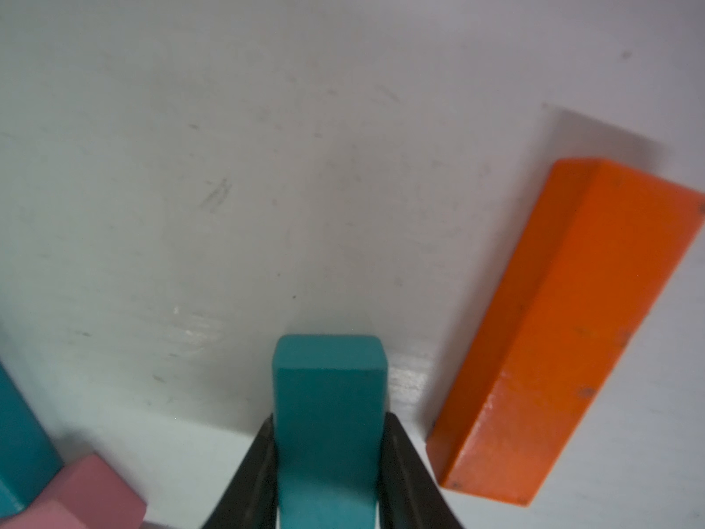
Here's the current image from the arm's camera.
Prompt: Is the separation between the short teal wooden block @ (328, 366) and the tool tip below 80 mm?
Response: yes

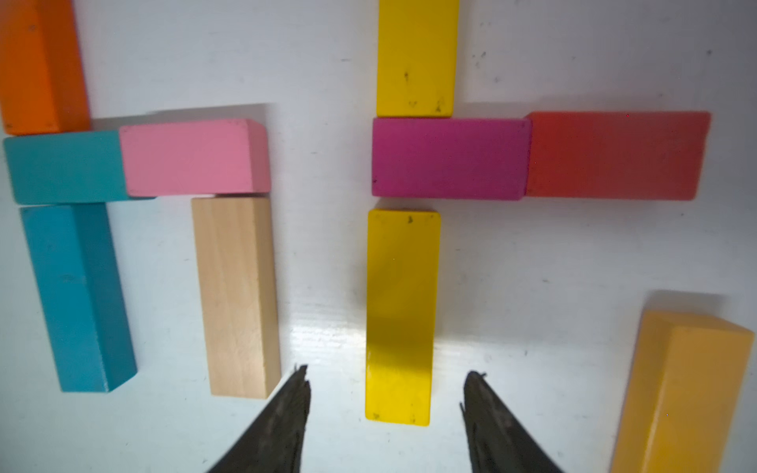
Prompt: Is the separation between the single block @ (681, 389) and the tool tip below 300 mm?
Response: yes

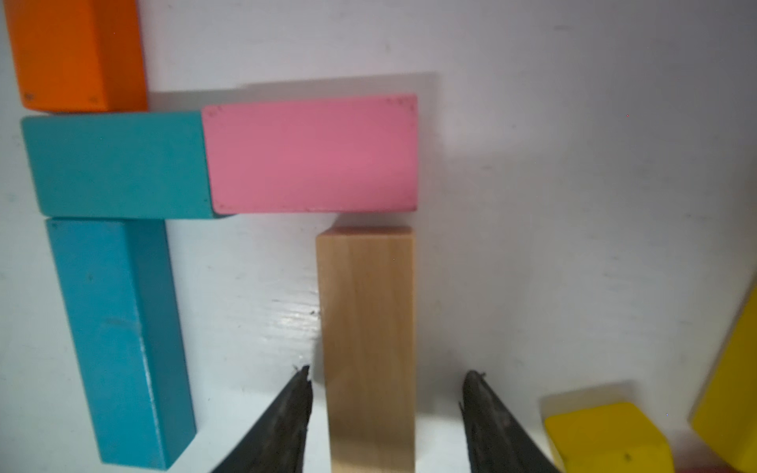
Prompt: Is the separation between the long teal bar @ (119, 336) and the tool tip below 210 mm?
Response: yes

